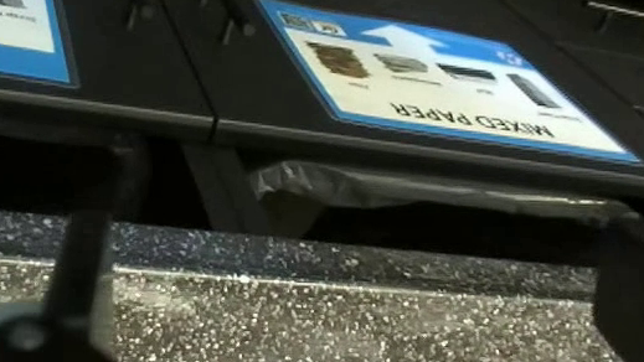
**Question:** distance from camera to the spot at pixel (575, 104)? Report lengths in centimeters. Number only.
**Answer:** 83.9

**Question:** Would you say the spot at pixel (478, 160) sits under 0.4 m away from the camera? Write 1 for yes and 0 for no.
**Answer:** 0

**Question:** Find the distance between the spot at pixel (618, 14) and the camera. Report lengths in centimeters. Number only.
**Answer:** 116.1

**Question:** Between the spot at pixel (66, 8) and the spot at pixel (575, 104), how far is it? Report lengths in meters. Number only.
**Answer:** 0.451

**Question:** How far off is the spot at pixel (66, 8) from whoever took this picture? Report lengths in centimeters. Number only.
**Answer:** 67.1

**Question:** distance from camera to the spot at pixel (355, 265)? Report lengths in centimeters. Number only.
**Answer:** 47.8

